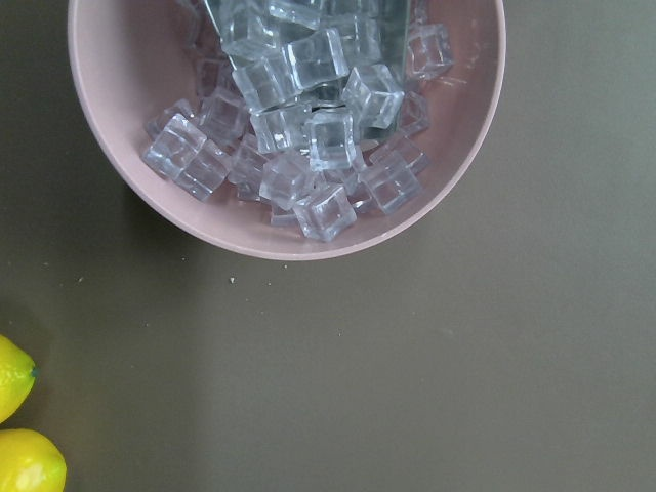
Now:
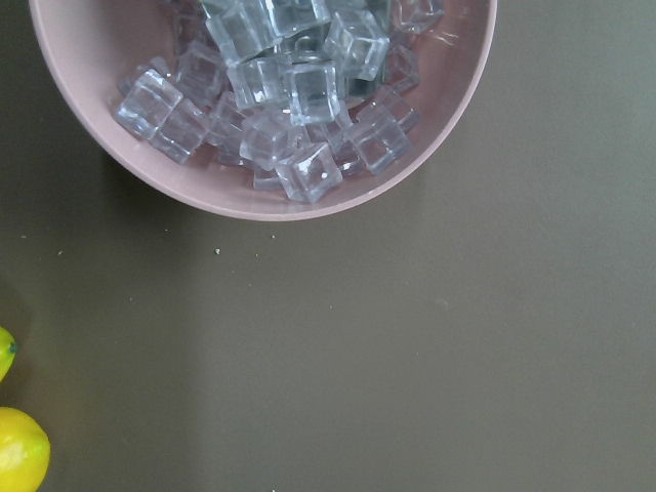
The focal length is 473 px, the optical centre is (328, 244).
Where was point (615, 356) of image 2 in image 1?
[614, 385]
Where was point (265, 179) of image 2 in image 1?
[282, 216]
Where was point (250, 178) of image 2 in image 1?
[267, 214]
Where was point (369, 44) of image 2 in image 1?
[385, 97]
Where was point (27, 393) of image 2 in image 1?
[44, 414]
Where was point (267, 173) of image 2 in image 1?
[284, 212]
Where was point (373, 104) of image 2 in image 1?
[385, 146]
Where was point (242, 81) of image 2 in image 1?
[264, 127]
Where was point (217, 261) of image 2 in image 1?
[232, 292]
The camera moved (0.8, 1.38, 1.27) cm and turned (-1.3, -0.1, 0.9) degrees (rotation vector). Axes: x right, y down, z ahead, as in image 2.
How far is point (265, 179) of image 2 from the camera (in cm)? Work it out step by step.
Match in image 1: (282, 216)
Lens distortion: small
Without the rotation = (282, 216) rotated by (1.3, 0.1, -0.9) degrees = (282, 206)
Shift in y = 206 - 179 = 27 px
Pixels from centre = 206 - 244 = -38 px
Depth = (focal length * move down - pixels from centre * move ahead) / shift = (473 * 1.38 - (-38) * 1.27) / 27 = (652.74 - (-48.26)) / 27 = 701 / 27 = 26.0 cm
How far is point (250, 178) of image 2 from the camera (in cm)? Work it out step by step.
Match in image 1: (267, 214)
Lens distortion: small
Without the rotation = (267, 214) rotated by (1.3, 0.1, -0.9) degrees = (267, 204)
Shift in y = 204 - 178 = 26 px
Pixels from centre = 204 - 244 = -40 px
Depth = (focal length * move down - pixels from centre * move ahead) / shift = (473 * 1.38 - (-40) * 1.27) / 26 = (652.74 - (-50.8)) / 26 = 703.54 / 26 = 27.1 cm
